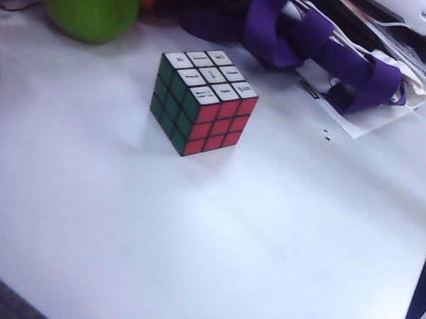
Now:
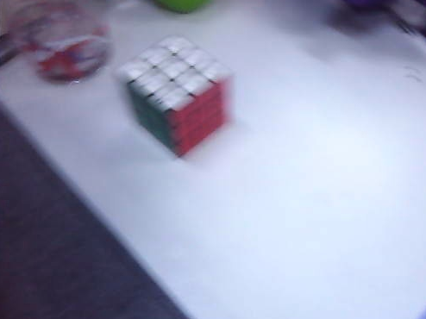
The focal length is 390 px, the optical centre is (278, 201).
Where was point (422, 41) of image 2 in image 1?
[325, 104]
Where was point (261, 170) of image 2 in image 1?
[206, 226]
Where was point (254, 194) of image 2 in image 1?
[203, 254]
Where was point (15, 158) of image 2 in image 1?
out of view
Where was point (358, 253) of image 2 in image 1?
[314, 311]
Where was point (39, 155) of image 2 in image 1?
out of view
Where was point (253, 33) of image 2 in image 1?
hidden
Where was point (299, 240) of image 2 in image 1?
[257, 302]
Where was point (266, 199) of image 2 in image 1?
[216, 259]
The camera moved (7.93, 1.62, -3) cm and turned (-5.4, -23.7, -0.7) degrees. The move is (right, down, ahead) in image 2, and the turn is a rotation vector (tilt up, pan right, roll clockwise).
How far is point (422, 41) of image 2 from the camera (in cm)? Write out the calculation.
Same point in image 1: (325, 104)
Lens distortion: small
Without the rotation = (325, 104) rotated by (5.4, 23.7, 0.7) degrees = (515, 46)
Parallax in x = 515 − 422 = 93 px
Pixels from centre = 515 − 278 = 237 px
Depth = (focal length × move right − pixels from centre × move ahead) ÷ parallax = (390 × 7.93 − 237 × (-3)) ÷ 93 = (3092.7 − (-711)) ÷ 93 = 3803.7 ÷ 93 = 40.9 cm
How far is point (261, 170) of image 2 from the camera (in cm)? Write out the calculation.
Same point in image 1: (206, 226)
Lens distortion: small
Without the rotation = (206, 226) rotated by (5.4, 23.7, 0.7) degrees = (370, 189)
Parallax in x = 370 − 261 = 109 px
Pixels from centre = 370 − 278 = 92 px
Depth = (focal length × move right − pixels from centre × move ahead) ÷ parallax = (390 × 7.93 − 92 × (-3)) ÷ 109 = (3092.7 − (-276)) ÷ 109 = 3368.7 ÷ 109 = 30.9 cm
